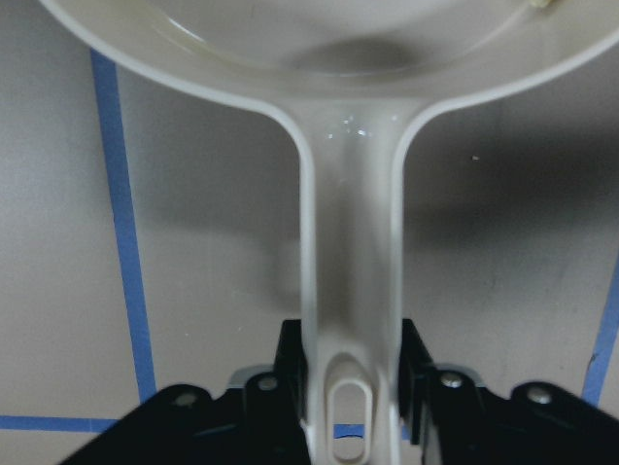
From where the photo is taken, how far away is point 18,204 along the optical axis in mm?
210

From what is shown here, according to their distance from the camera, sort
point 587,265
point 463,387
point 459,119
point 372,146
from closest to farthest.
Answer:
point 463,387
point 372,146
point 459,119
point 587,265

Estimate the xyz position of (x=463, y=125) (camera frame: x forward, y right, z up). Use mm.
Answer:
(193, 65, 46)

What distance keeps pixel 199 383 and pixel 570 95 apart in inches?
8.78

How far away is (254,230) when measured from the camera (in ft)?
0.694

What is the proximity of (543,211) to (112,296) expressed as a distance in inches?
8.21

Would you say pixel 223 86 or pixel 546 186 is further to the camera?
pixel 546 186

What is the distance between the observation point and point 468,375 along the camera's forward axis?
0.366 feet

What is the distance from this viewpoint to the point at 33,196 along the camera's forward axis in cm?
20.9

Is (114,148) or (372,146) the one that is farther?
(114,148)

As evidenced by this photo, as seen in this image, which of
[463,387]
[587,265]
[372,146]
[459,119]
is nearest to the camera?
[463,387]

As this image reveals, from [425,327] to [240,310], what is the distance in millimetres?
92

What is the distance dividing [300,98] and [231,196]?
0.058m

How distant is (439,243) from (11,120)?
0.649ft

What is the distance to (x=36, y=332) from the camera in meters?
0.233

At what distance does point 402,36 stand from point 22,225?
0.189 meters

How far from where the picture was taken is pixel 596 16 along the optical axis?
0.153 m

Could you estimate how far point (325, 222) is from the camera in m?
0.155

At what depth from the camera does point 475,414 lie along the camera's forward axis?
0.092 metres

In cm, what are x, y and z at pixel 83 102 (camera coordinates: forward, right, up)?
(19.4, -9.6, 5.5)

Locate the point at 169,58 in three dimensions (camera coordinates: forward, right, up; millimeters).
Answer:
(170, -52, 65)

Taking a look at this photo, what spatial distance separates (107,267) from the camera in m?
0.220

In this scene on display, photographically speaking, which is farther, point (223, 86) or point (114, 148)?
point (114, 148)
